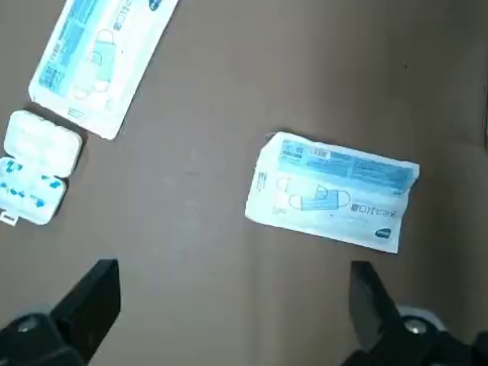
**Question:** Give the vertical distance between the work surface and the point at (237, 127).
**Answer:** 0.000 m

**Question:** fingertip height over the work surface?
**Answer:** 0.446 m

